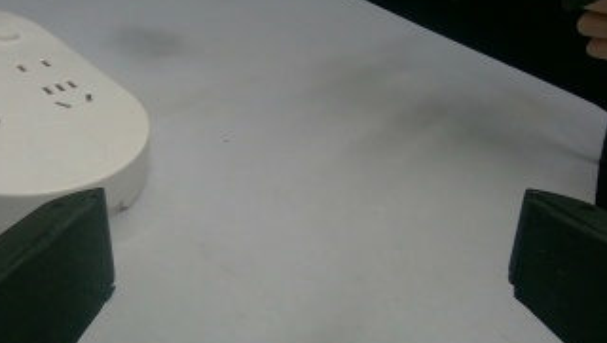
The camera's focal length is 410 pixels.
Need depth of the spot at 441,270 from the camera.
22.6 cm

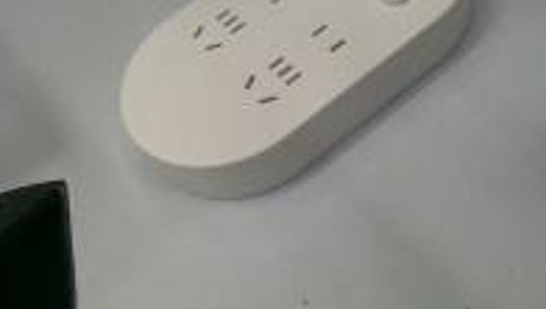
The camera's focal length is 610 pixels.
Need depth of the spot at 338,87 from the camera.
24.8 cm

